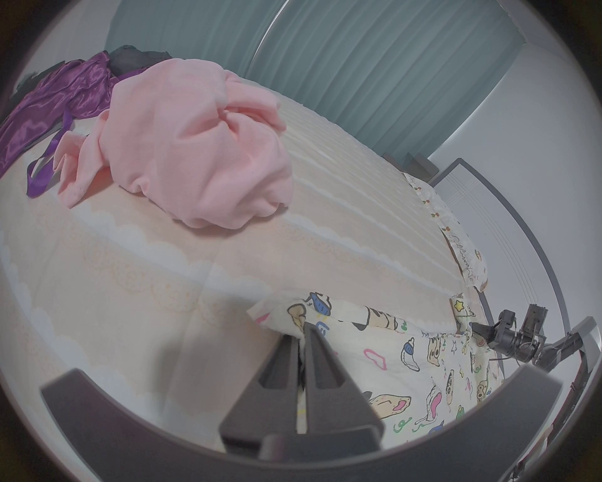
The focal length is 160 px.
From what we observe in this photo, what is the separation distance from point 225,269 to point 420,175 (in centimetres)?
161.2

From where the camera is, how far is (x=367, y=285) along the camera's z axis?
0.490 feet

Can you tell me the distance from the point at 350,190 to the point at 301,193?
0.12m

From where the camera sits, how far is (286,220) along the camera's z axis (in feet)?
0.48

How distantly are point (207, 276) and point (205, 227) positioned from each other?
0.119 feet

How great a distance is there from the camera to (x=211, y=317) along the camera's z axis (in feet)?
0.25

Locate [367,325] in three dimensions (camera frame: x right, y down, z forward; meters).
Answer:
(0.053, 0.067, 0.113)

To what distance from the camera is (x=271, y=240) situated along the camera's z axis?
125mm

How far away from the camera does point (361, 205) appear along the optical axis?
250 millimetres

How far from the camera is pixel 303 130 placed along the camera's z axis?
1.226ft

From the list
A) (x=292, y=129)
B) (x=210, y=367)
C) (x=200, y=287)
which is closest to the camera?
(x=210, y=367)

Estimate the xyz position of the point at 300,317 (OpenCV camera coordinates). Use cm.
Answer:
(0.1, 4.3, 8.8)

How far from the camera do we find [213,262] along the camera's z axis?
0.306 ft

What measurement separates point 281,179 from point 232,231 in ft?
0.17

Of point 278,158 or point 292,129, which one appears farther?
point 292,129

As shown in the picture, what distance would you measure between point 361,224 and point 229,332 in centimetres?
19.8

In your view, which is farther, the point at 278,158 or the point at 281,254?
the point at 281,254

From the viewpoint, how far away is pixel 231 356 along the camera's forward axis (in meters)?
0.07

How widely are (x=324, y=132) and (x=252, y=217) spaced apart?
52.6cm

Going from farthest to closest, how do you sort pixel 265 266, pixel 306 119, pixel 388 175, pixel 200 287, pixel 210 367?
pixel 388 175 > pixel 306 119 > pixel 265 266 > pixel 200 287 > pixel 210 367

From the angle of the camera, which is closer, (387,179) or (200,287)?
(200,287)

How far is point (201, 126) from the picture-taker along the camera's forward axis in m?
0.07

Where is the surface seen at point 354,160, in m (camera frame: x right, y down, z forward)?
(0.159, -0.234, 0.432)
